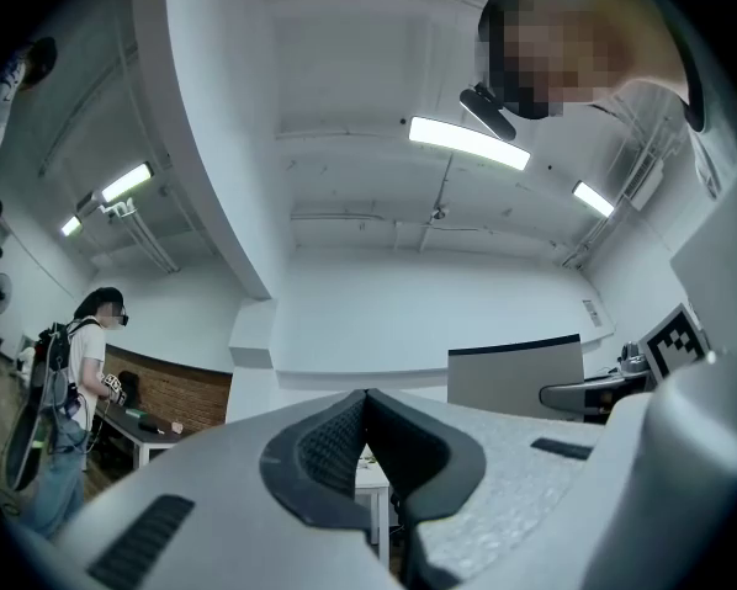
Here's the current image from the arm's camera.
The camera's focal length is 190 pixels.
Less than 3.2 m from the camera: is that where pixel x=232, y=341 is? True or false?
True.
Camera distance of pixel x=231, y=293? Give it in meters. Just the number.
1.98
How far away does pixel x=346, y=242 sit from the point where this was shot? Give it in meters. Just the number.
2.42
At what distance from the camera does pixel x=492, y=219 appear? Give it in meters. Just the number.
2.38
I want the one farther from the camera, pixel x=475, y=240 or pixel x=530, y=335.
pixel x=475, y=240
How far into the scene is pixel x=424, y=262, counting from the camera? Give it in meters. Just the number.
2.39
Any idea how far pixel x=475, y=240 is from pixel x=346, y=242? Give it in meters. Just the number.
1.80
